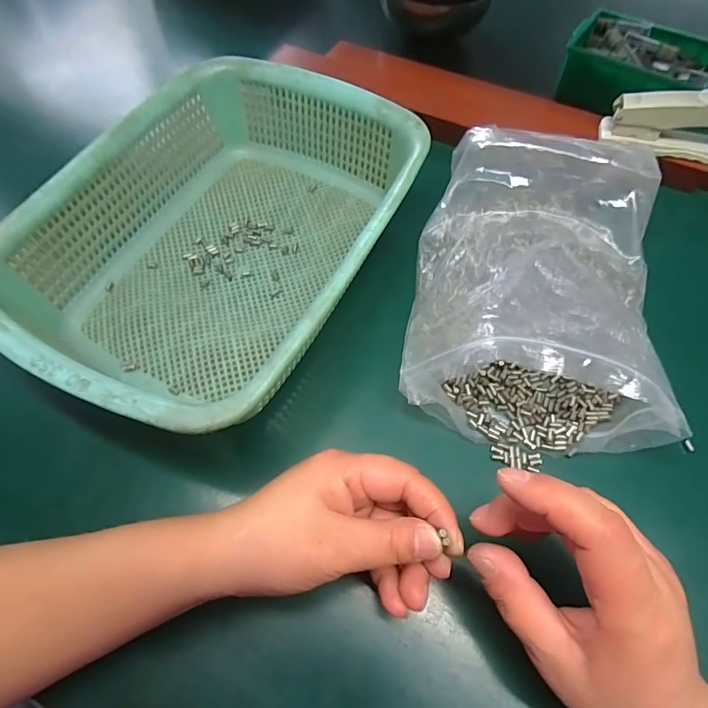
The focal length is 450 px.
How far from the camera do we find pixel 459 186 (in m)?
0.362

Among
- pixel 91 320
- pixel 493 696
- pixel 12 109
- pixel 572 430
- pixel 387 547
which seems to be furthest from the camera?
pixel 12 109

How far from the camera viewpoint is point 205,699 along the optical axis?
23.3cm

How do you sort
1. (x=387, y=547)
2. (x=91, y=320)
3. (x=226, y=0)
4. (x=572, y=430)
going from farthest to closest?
(x=226, y=0) > (x=91, y=320) > (x=572, y=430) > (x=387, y=547)

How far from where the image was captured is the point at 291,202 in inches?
15.91

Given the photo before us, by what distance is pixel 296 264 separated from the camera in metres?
0.375

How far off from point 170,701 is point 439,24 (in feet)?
2.101

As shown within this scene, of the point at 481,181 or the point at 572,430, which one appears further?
the point at 481,181

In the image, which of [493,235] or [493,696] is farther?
[493,235]

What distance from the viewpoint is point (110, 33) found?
110.0 centimetres

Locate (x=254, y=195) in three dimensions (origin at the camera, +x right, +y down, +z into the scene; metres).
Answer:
(-0.089, -0.143, 0.408)

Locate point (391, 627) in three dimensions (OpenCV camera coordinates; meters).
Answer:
(0.021, 0.152, 0.247)

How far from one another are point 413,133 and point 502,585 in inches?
11.93

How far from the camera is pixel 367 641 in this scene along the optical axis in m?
0.244

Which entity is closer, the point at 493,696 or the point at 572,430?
the point at 493,696

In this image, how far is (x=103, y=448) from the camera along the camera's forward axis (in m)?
0.300

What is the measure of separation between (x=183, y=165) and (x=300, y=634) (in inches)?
14.43

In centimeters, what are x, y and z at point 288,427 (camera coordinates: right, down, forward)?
(-4.5, 5.1, 30.9)

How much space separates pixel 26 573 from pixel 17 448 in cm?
12.2

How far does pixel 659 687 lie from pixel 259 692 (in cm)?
18.5

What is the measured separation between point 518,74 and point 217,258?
695 mm

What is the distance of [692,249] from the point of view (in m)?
0.515

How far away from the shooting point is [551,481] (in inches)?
6.92
